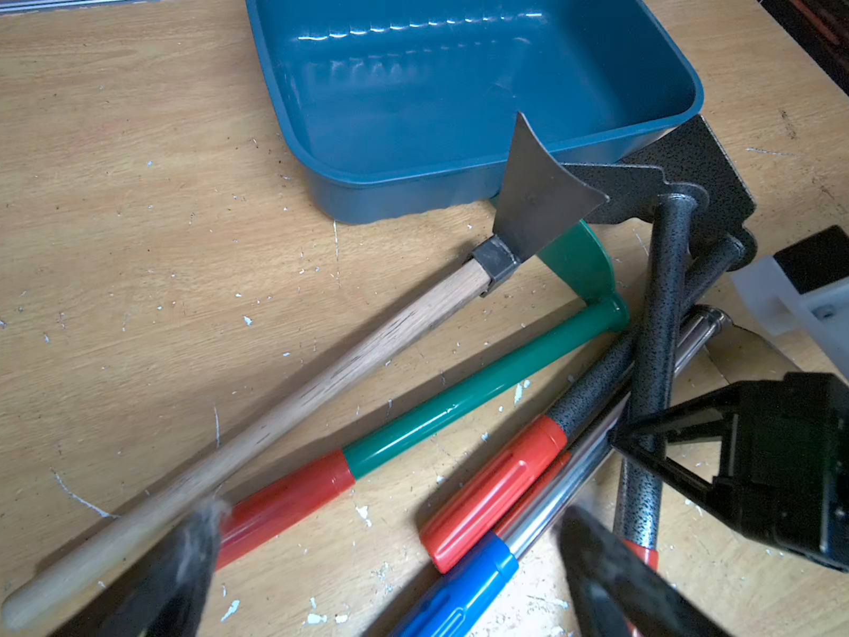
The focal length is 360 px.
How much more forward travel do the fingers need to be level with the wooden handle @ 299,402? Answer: It's 123 millimeters.
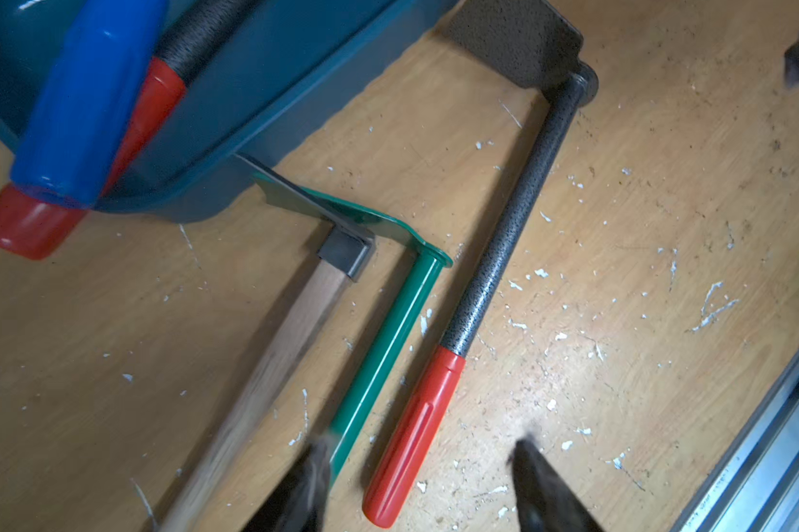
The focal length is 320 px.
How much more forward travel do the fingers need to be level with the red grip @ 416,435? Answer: It's 84 millimeters.
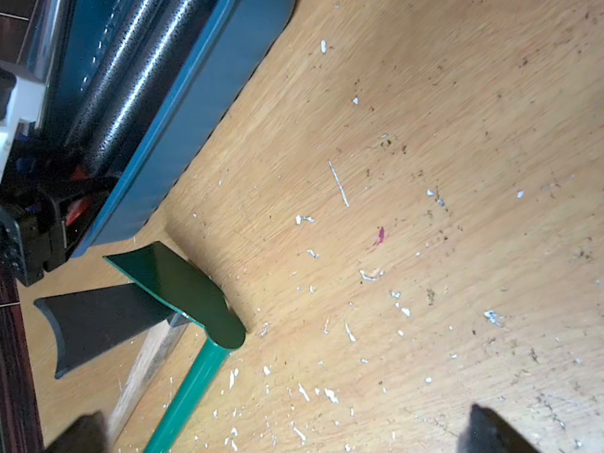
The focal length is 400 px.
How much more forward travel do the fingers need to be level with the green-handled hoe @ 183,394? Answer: It's 187 millimeters.
